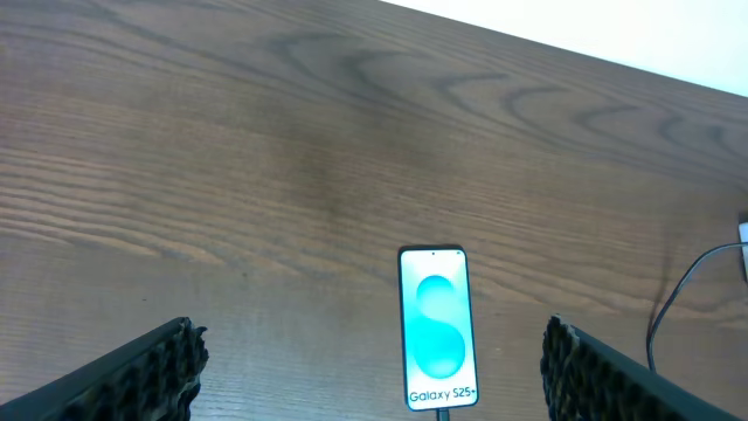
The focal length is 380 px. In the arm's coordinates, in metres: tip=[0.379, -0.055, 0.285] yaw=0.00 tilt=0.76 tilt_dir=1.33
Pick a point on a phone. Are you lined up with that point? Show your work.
Phone: at (440, 367)
Spot straight below the gripper: (308, 325)
Offset right in the image ~ 0.132 m
Offset up in the image ~ -0.040 m
Image right, in the arm's axes = (cos(yaw), sin(yaw)) = (cos(0.00), sin(0.00)) = (1.000, 0.000)
Image up, in the arm's axes = (-sin(yaw), cos(yaw)) = (0.000, 1.000)
Move = offset right * image right + offset up * image up = 0.132 * (1.000, 0.000) + (-0.040) * (0.000, 1.000) = (0.132, -0.040) m
Goal = tip + move = (0.379, -0.055) + (0.132, -0.040) = (0.511, -0.095) m
Length of the move = sqrt(0.132**2 + (-0.040)**2) = 0.138 m
Lined up (within 0.02 m)? 0.138 >= 0.02, so no
